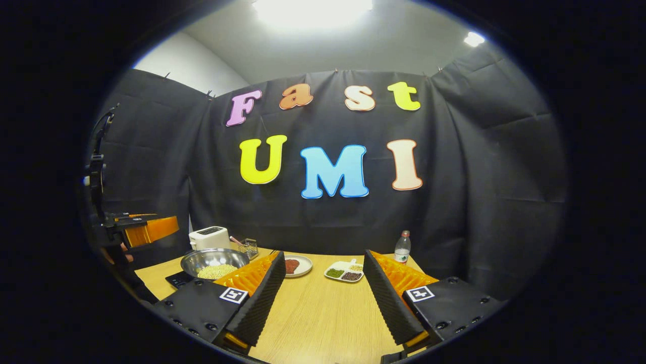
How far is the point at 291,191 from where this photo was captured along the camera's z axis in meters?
0.90

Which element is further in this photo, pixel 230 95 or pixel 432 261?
pixel 230 95

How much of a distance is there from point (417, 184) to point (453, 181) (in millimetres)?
233

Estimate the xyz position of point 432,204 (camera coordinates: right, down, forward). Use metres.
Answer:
(0.592, 0.116, 0.740)

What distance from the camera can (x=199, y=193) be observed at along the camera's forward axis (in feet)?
2.91

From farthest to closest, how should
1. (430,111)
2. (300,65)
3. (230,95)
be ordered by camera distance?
(300,65) → (230,95) → (430,111)

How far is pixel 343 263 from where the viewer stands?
0.66 m

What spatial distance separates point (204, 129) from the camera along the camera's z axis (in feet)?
3.09

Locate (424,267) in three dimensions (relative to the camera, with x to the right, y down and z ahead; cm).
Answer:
(59.1, 54.6, 71.4)

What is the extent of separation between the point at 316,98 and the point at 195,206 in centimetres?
119.2

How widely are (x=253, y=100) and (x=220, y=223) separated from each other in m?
1.02

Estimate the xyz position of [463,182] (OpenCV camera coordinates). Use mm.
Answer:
(788, -19, 674)

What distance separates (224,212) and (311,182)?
631mm

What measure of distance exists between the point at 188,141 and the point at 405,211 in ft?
5.17

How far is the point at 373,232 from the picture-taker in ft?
2.63

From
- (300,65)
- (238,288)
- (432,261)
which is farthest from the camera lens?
(300,65)

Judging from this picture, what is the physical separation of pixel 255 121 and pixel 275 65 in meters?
1.59

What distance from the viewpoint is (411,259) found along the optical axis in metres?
0.63

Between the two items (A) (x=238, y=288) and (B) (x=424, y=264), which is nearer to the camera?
(A) (x=238, y=288)

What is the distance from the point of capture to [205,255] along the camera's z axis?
45.1cm

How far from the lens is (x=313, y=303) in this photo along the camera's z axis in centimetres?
39.5

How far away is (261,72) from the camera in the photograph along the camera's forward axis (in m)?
1.74

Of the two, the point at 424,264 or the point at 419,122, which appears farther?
the point at 419,122
